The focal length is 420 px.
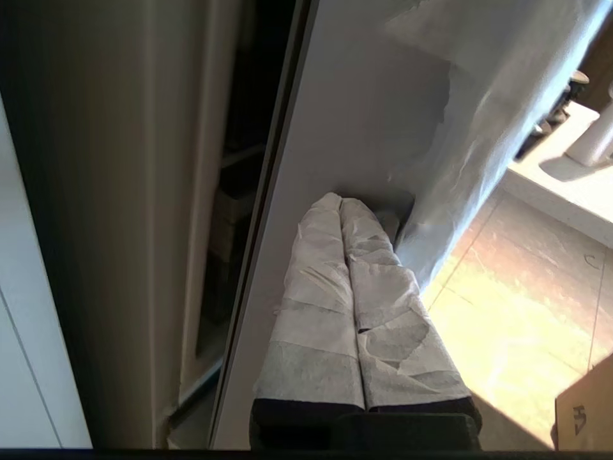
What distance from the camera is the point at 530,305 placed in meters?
1.719

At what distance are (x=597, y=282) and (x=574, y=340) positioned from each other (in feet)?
1.458

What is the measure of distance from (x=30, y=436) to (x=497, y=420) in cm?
136.8

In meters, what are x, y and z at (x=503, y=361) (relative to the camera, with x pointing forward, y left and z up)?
(1.475, -0.692, -0.466)

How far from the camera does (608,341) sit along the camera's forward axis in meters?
1.646

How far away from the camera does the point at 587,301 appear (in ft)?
5.890

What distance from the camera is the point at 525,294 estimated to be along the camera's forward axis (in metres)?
1.760

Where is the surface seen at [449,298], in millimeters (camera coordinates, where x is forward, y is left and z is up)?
(1669, -566, -273)

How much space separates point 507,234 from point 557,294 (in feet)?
1.249

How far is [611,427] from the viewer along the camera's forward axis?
1.117 metres

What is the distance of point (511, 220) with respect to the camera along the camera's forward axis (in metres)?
2.161

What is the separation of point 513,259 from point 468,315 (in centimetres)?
48.8

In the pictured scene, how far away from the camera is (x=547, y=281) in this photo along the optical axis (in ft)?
6.073

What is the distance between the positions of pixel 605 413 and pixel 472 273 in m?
0.729

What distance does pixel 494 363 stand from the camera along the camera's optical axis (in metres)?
1.459

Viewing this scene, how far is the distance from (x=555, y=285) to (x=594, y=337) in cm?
26.5

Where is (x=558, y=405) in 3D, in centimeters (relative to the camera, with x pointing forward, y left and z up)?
(137.3, -82.8, -57.8)

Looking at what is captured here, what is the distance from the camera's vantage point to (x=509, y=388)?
54.73 inches
